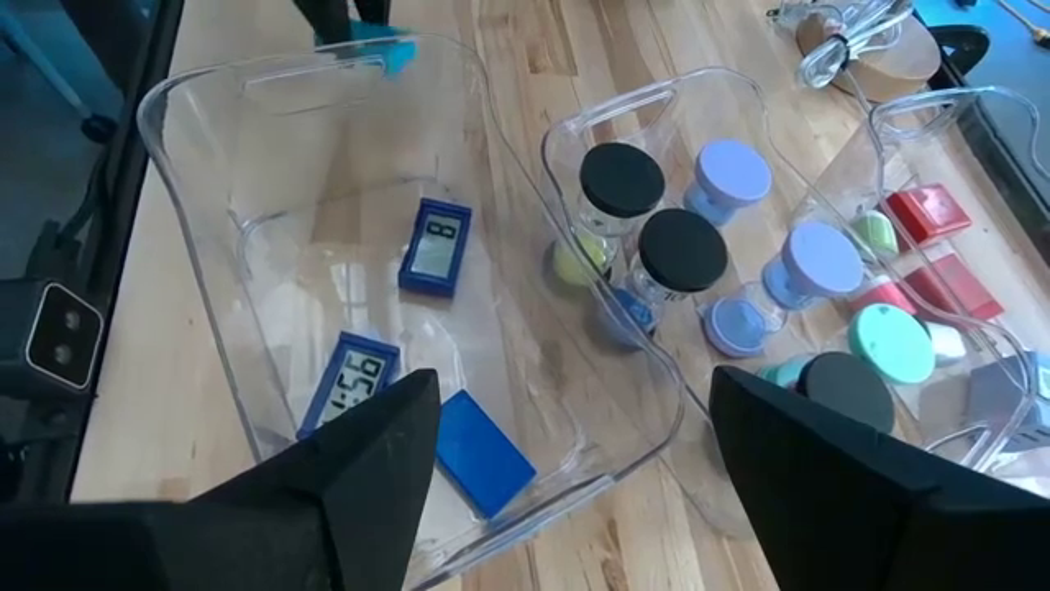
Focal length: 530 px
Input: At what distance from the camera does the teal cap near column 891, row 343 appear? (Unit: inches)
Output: 10.5
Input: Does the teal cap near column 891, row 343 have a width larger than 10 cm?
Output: no
